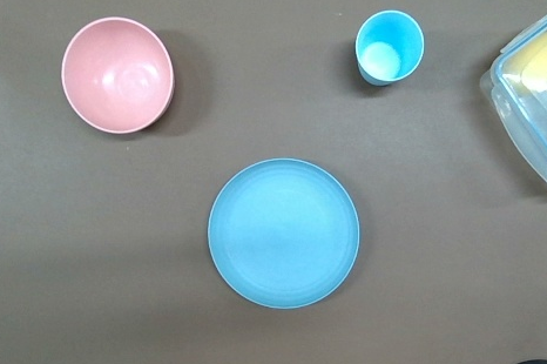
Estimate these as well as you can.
<question>Check whether the width of the pink plate at (116,72) is under 28 cm.</question>
<answer>yes</answer>
<question>I'm wondering whether the blue plate at (283,218) is less wide than 40 cm.</question>
<answer>yes</answer>
<question>Estimate depth: the pink plate at (116,72). Answer in cm. No need to be exact. Digits only.</question>
<answer>59</answer>
